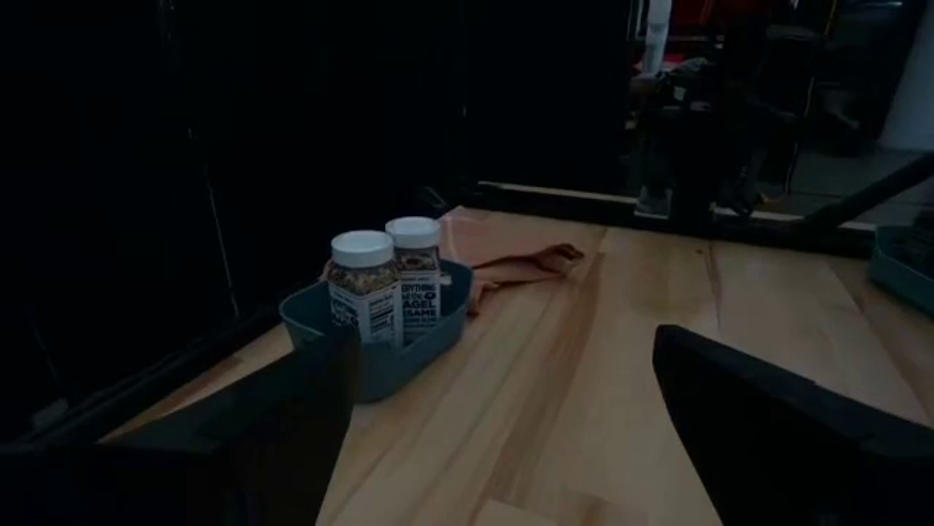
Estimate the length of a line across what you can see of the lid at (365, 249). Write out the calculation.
True size ≈ 4.2 cm
Edges: (332, 249), (391, 249)
Size in the image = 391 - 332 = 59 px
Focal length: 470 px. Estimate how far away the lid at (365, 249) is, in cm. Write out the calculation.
Depth = focal length × true size / size in the image = 470 × 4.2 / 59 = 33.5 cm
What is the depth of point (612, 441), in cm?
31.7
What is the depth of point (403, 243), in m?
0.369
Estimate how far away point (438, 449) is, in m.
0.311
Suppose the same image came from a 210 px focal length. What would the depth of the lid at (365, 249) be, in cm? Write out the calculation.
Depth = focal length × true size / size in the image = 210 × 4.2 / 59 = 14.9 cm
